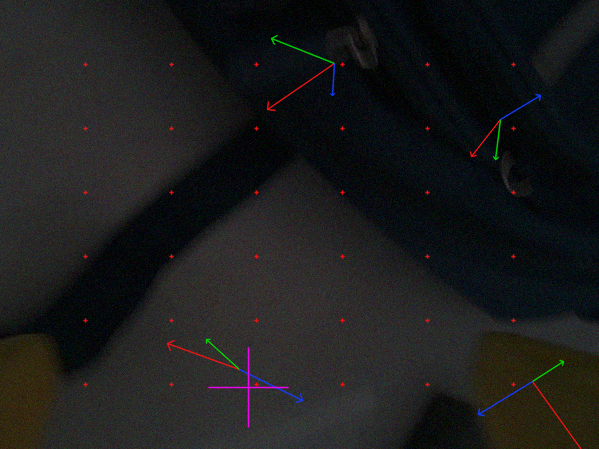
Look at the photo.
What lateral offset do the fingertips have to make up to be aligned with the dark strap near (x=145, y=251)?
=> From here, 4.2 centimeters to the left.
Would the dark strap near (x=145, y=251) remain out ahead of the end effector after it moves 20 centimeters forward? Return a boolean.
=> False
